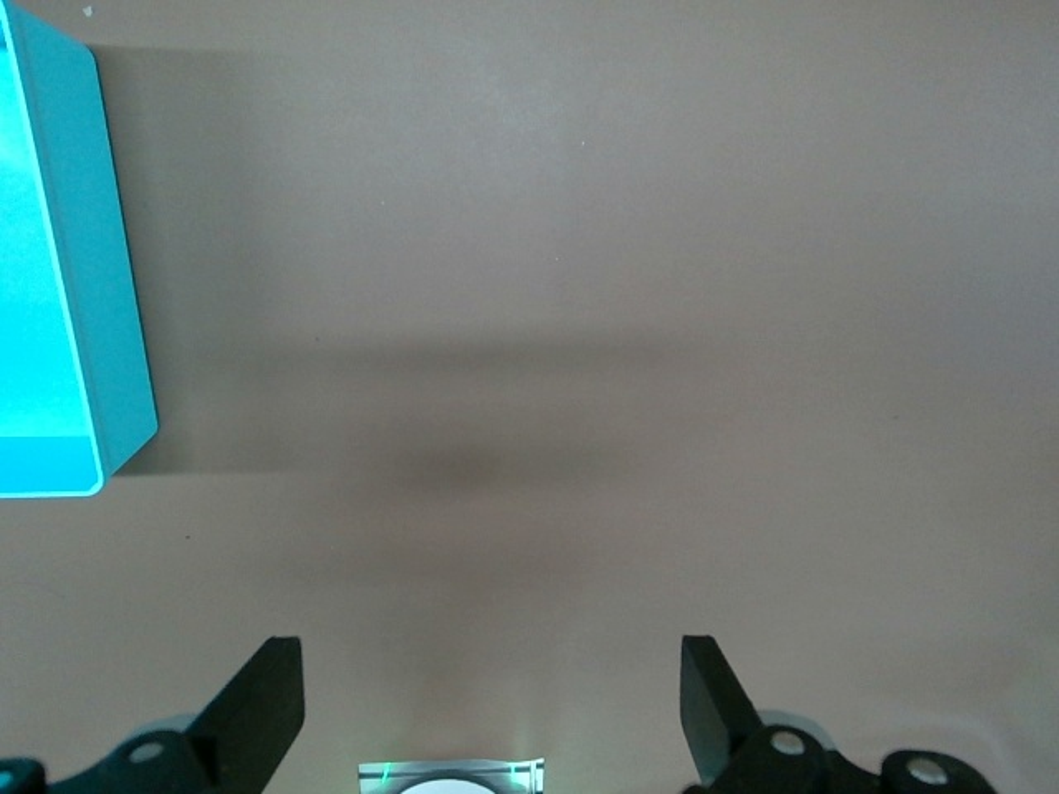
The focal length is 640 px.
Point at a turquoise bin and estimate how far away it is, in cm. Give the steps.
Location: (63, 153)
Endpoints: (78, 43), (78, 495)
Span in the image = 495 - 43 = 452 px
True span ≈ 31.5 cm
Depth = focal length × true span / span in the image = 640 × 31.5 / 452 = 44.6 cm
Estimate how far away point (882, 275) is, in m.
0.552
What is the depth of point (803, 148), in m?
0.516
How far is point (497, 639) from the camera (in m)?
0.639
